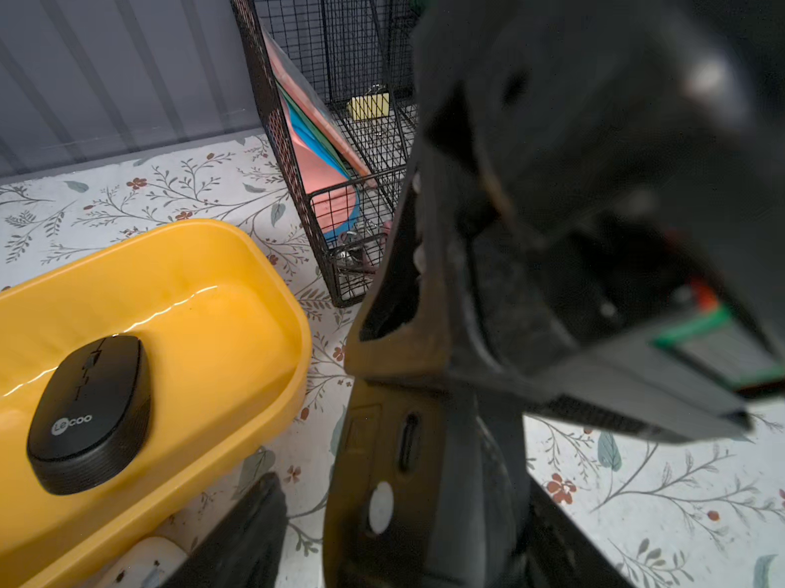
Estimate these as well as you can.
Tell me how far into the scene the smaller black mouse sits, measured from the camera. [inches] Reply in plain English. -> About 7.9 inches from the camera.
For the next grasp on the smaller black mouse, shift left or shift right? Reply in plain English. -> The answer is left.
